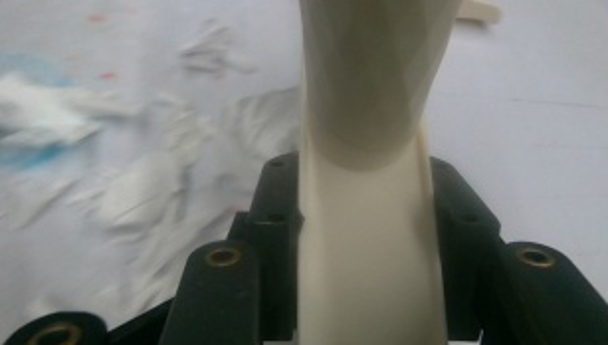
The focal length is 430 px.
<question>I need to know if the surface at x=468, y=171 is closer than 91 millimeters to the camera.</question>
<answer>no</answer>
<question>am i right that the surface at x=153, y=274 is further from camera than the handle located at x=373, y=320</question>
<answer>yes</answer>
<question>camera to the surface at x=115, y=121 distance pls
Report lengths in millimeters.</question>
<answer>156</answer>
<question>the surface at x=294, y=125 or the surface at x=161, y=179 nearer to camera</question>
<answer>surface at x=161, y=179</answer>
